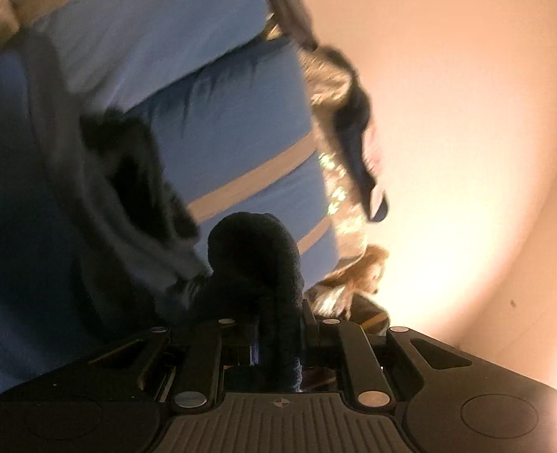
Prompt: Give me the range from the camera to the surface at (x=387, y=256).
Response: 44.3 inches

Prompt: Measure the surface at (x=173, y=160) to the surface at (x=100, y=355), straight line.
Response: 14.7 inches

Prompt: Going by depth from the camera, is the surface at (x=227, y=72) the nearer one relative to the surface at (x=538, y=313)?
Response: yes

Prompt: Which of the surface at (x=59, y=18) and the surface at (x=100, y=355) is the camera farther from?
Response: the surface at (x=59, y=18)

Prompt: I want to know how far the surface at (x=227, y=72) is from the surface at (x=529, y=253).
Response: 86.0 inches

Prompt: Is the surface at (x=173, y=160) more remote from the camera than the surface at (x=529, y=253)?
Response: no

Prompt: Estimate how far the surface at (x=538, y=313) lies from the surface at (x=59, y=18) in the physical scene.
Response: 100.6 inches

